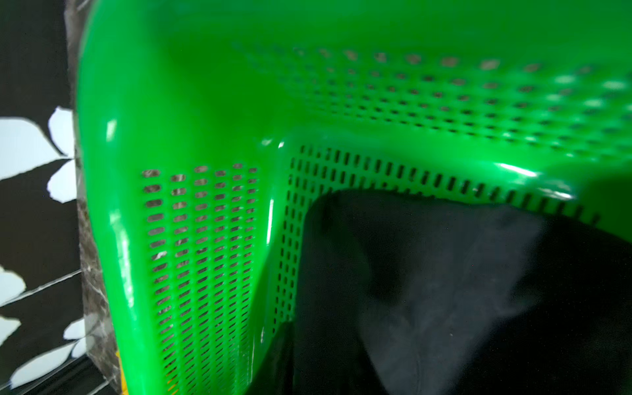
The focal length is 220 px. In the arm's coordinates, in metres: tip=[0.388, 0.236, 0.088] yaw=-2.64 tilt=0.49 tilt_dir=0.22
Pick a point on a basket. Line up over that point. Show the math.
Basket: pixel (204, 102)
Going straight down, the gripper lands at: (360, 248)
Offset right in the picture ≈ -0.060 m
Offset up in the picture ≈ 0.086 m
Picture right, in the arm's axes = (cos(yaw), sin(yaw)) = (cos(-2.64), sin(-2.64)) = (-0.877, -0.481)
Picture up, in the arm's axes = (-sin(yaw), cos(yaw)) = (0.481, -0.877)
Move = offset right × picture right + offset up × picture up = -0.060 × (-0.877, -0.481) + 0.086 × (0.481, -0.877) = (0.094, -0.047) m
Target = tip + move = (0.388, 0.236) + (0.094, -0.047) = (0.482, 0.189) m
Length of the move = √(0.094² + (-0.047)²) = 0.105 m
Lined up already (within 0.02 m)? 0.105 ≥ 0.02, so no
